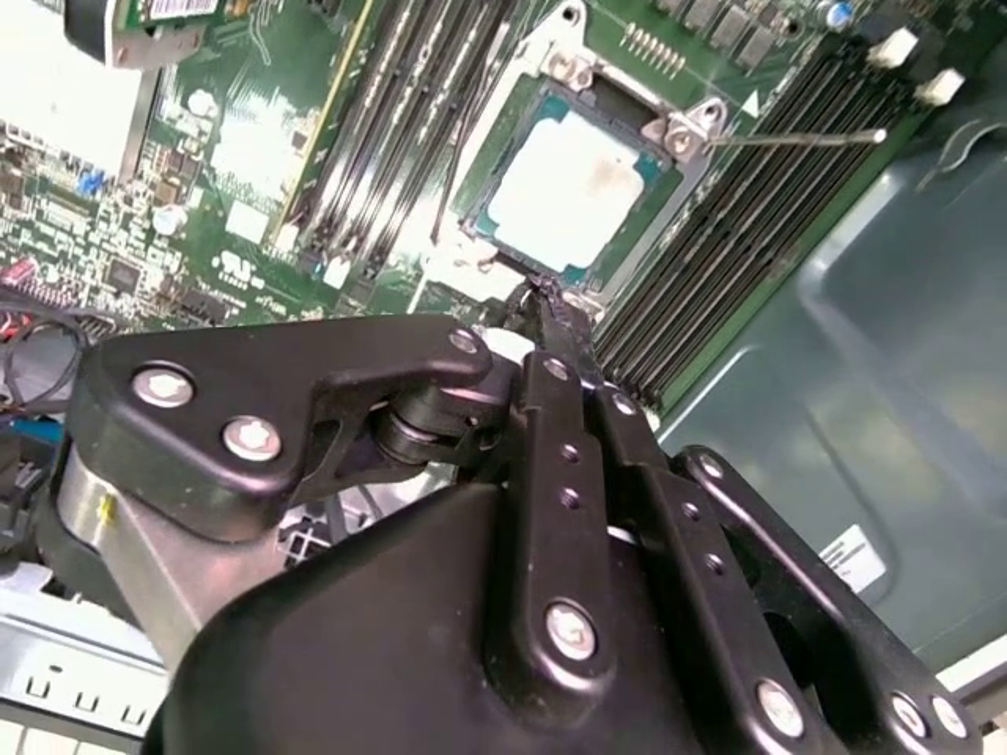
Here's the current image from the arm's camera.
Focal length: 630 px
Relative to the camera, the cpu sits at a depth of twenty-one centimetres.
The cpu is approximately four centimetres in width.
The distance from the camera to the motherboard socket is twenty-three centimetres.
